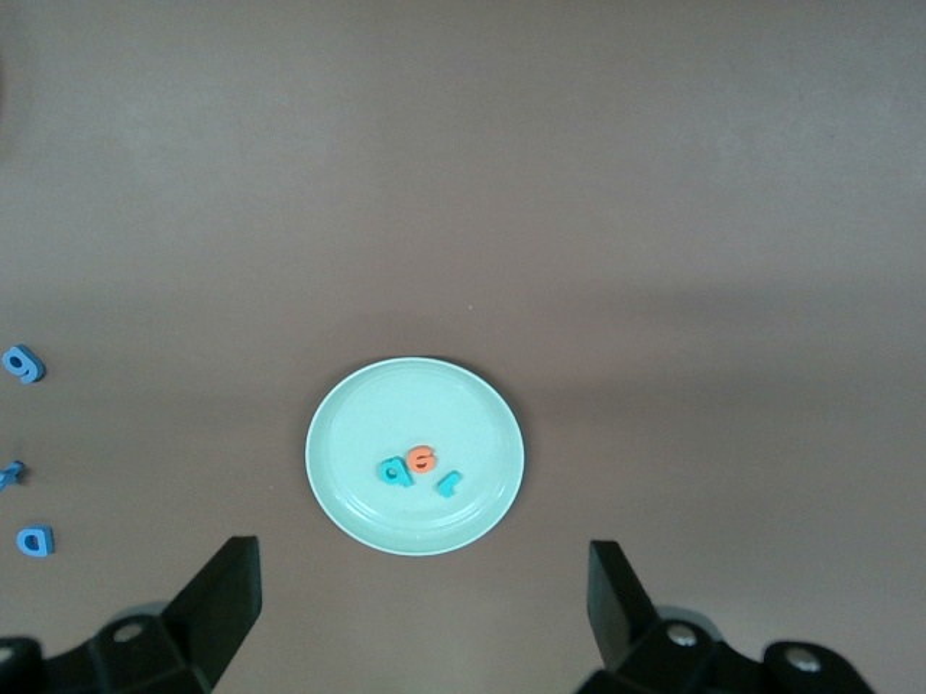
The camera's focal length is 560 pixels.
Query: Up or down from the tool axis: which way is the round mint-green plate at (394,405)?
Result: down
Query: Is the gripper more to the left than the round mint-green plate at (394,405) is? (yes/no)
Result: No.
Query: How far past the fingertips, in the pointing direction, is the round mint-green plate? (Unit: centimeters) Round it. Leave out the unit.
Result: 35
